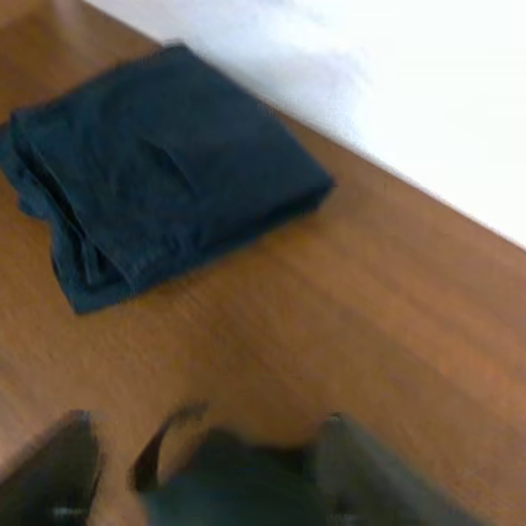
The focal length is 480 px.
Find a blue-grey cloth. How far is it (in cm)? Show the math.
Position in the image: (158, 167)
Edges: (44, 219), (268, 108)
Size in the image = sqrt((268 - 44)^2 + (219 - 108)^2) = 250 px
Actual size ≈ 24.8 cm
Distance = focal length * actual size / size in the image = 480 * 24.8 / 250 = 47.6 cm
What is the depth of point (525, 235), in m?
0.41
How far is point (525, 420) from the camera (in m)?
0.34
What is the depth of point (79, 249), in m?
0.43
